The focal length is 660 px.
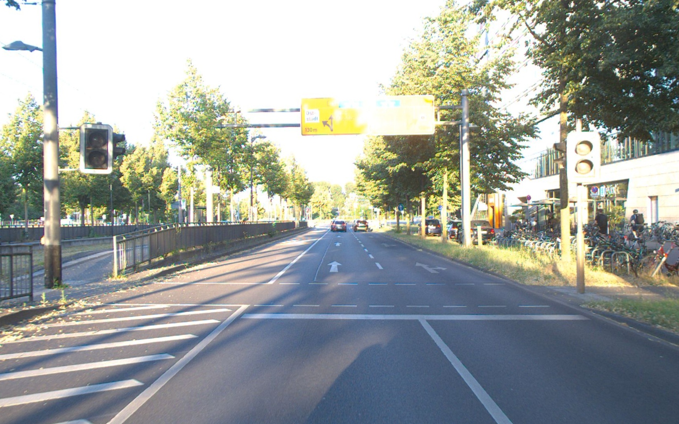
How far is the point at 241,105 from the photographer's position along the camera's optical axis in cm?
3623

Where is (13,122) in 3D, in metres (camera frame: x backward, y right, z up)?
(-35.71, -17.35, 4.56)

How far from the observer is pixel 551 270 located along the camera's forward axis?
16892 mm

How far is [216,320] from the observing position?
32.7 ft

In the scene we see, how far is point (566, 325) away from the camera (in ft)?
31.5

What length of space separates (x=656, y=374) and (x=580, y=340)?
177 cm

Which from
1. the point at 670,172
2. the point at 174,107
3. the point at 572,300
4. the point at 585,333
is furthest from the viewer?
the point at 670,172

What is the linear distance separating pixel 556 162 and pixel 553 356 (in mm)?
7299

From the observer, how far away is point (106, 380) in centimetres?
634

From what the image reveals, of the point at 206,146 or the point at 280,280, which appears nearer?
the point at 280,280

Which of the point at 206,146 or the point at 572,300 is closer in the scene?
the point at 572,300

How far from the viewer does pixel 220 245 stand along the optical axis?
2897 cm

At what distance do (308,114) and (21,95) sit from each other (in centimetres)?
1600

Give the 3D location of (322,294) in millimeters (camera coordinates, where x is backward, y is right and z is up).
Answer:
(-13371, -335, -1595)

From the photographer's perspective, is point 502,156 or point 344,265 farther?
point 502,156

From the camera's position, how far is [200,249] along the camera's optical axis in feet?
81.5

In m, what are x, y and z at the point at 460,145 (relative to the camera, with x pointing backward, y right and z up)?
(-34.36, 6.34, 3.29)

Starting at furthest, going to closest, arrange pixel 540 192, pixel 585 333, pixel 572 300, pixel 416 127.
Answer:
1. pixel 540 192
2. pixel 416 127
3. pixel 572 300
4. pixel 585 333

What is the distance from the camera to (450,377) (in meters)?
6.49

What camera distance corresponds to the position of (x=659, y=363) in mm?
7077

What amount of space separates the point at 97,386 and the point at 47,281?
8.86 metres

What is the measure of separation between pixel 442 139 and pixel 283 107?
32.4 feet

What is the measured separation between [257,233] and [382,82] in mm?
12286
